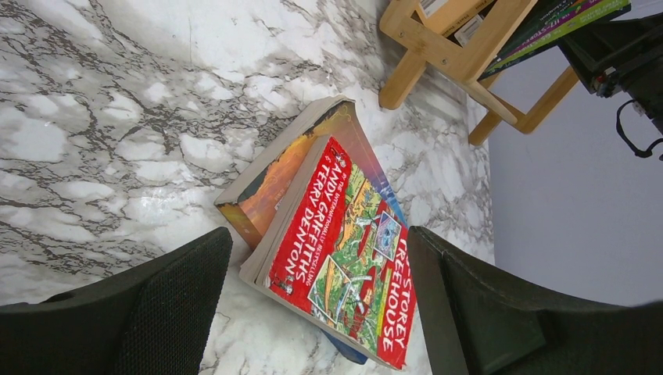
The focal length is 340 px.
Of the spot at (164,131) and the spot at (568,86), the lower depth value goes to the spot at (164,131).
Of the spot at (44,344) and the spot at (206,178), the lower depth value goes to the spot at (44,344).
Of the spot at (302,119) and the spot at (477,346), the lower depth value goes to the spot at (477,346).
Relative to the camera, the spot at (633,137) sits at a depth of 26.2 inches.
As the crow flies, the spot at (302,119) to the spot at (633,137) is 28.6 inches.
